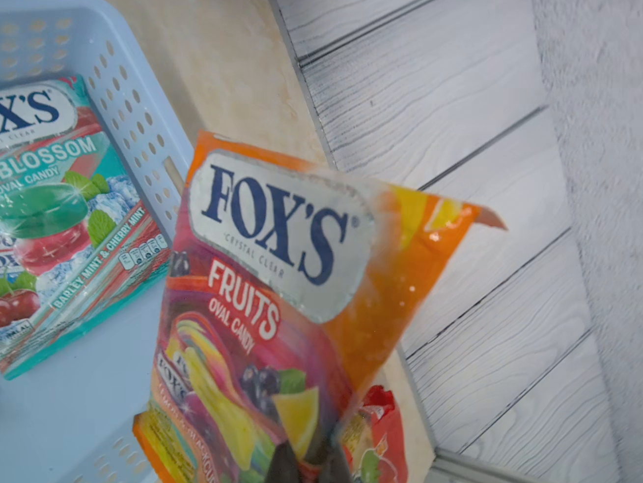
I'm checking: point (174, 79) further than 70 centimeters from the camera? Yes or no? No
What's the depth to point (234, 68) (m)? 0.367 meters
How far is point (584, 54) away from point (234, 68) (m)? 0.327 meters
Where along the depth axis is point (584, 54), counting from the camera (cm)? 29.9 centimeters
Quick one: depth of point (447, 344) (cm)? 49.3 centimeters
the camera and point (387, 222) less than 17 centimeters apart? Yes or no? Yes
